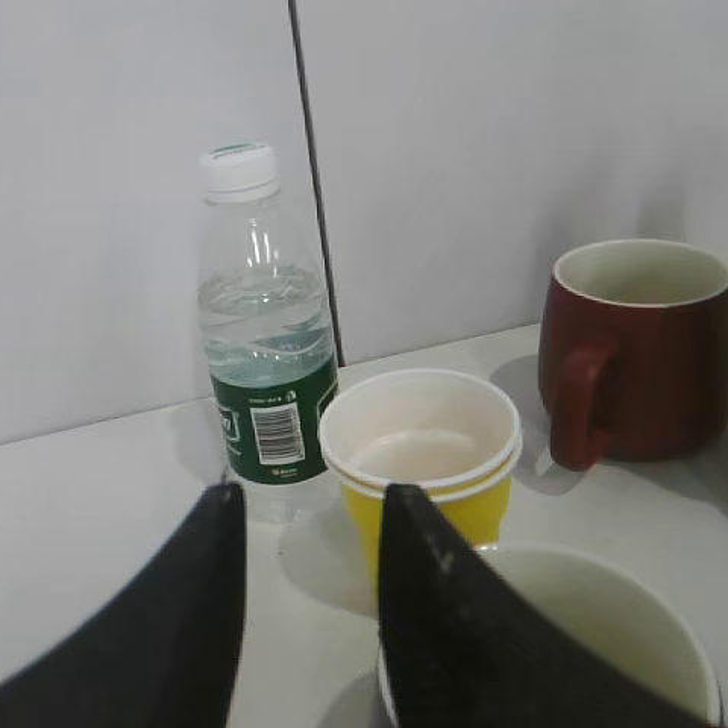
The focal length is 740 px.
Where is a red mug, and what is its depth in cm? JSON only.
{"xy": [637, 348], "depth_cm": 32.6}
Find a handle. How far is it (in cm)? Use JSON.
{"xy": [577, 440], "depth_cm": 32.6}
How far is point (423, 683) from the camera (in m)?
0.087
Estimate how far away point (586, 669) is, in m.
0.070
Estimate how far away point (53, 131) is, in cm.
38.2
